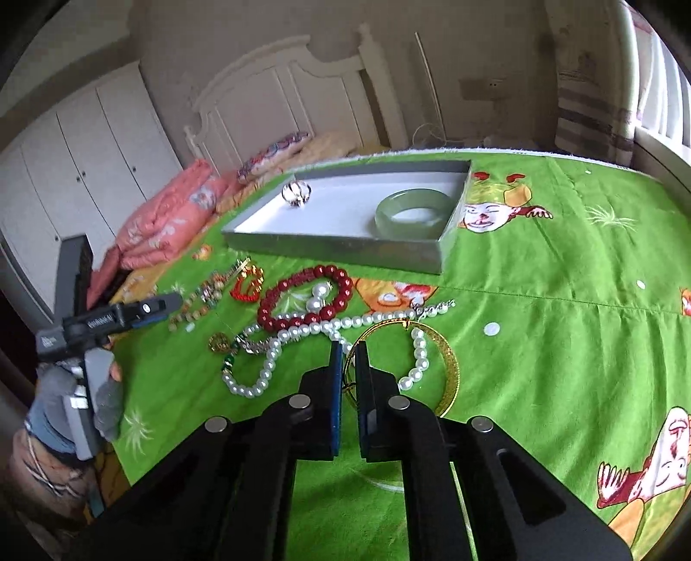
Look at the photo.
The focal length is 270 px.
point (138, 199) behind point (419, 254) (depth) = 1422 mm.
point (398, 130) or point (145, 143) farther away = Point (145, 143).
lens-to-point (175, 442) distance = 147 mm.
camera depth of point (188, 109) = 1361 mm.
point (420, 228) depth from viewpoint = 212 mm.
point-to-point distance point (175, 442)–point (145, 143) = 2464 mm.
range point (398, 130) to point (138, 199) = 2052 mm.
